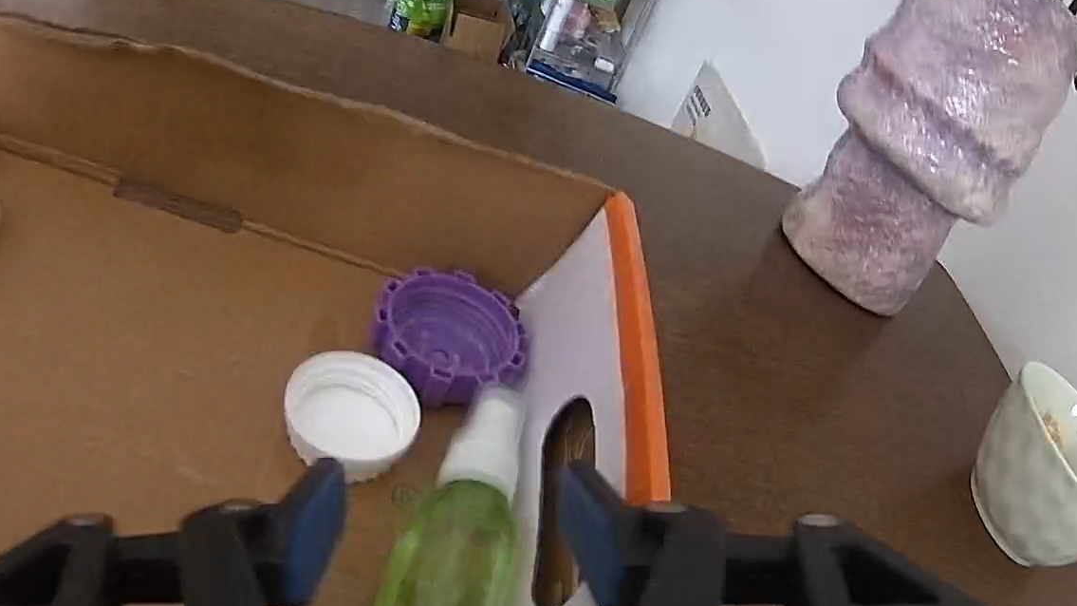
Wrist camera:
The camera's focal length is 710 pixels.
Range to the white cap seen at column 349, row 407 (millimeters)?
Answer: That's 208 millimeters.
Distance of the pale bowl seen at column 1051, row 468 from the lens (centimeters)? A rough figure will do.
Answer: Close to 24 centimeters.
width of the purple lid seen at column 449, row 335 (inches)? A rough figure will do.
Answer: Best guess: 2 inches.
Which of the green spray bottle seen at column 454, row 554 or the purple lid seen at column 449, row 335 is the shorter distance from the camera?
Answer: The green spray bottle, I think.
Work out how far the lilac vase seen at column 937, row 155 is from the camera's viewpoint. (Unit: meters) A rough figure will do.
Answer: The camera is 0.32 meters from the lilac vase seen at column 937, row 155.
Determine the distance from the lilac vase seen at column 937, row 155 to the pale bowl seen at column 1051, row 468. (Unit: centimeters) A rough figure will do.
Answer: Looks like 18 centimeters.
